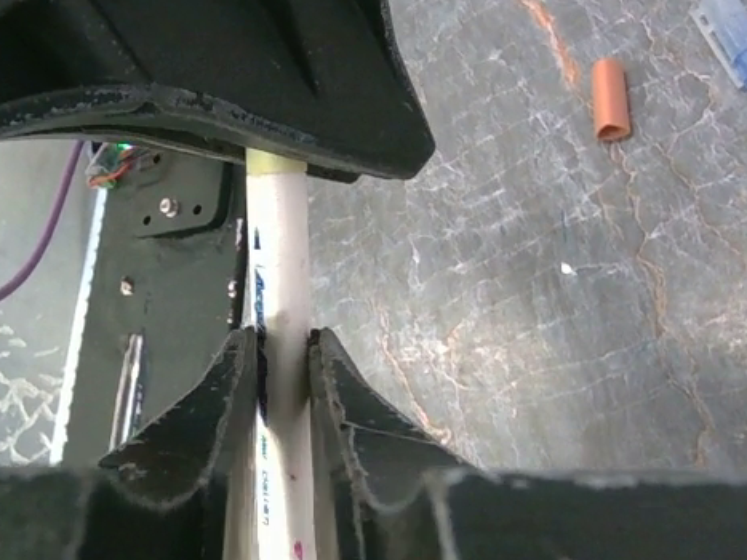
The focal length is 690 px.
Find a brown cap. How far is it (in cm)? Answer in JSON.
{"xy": [608, 74], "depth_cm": 27.0}
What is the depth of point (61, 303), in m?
0.443
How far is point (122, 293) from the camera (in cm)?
40.8
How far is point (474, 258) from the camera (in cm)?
29.0
